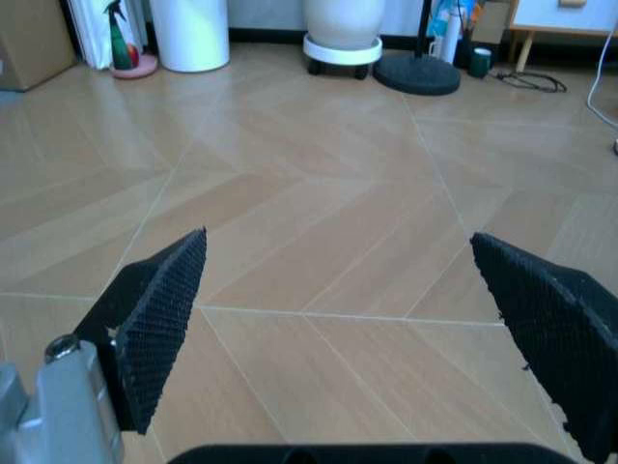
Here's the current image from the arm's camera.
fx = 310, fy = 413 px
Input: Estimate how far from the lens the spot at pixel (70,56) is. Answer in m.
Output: 1.51 m.
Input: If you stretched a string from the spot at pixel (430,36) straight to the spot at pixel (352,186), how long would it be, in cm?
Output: 124 cm.
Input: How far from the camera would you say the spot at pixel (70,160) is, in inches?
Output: 38 in.
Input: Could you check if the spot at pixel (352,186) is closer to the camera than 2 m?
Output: Yes.
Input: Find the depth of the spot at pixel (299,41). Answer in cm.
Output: 195 cm.
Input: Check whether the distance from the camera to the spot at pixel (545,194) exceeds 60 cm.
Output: Yes.
